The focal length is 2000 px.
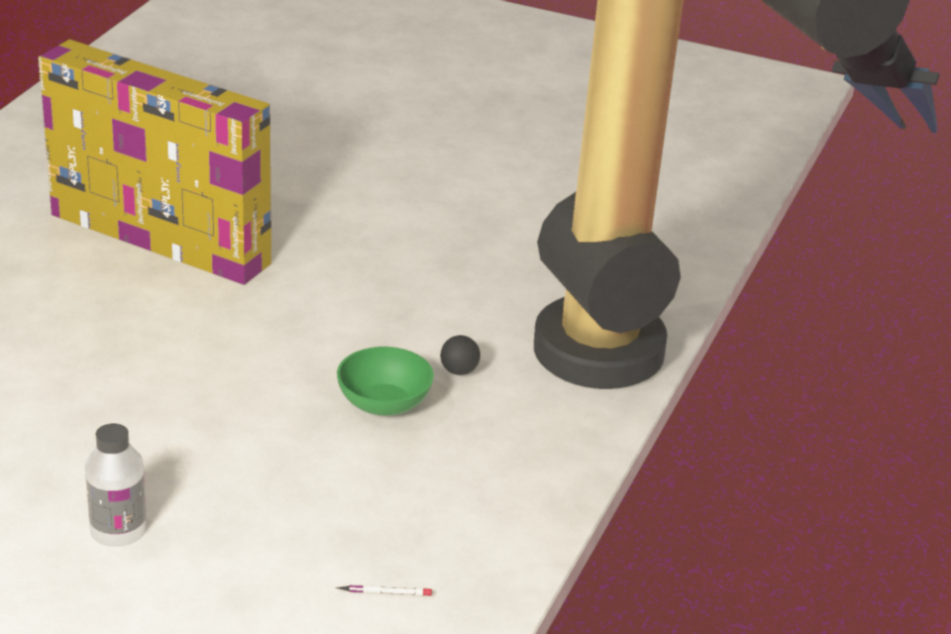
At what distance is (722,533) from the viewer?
10.502ft

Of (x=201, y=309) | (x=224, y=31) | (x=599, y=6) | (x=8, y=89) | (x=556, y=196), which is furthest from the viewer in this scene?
(x=8, y=89)

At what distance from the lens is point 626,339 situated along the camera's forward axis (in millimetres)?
2107

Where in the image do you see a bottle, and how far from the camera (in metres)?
(115, 488), 1.817 metres

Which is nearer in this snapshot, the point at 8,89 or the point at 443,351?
the point at 443,351

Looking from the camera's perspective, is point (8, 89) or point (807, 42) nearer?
point (8, 89)

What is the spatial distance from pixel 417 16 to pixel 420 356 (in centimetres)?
89.8

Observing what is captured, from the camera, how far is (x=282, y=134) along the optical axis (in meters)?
2.532

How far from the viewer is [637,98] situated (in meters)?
1.945

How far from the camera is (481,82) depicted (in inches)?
105.44

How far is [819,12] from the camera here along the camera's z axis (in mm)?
1888

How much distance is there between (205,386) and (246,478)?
161 millimetres

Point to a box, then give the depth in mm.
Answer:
(158, 159), 2208 mm

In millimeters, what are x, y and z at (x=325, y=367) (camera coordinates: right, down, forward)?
(-159, 53, 2112)

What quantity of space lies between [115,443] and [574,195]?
0.574m

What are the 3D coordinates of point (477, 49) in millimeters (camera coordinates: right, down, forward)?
(3, -370, 2763)

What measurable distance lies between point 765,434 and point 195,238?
1.469m

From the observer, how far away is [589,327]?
2.094 m

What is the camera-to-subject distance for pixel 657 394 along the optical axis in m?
2.099
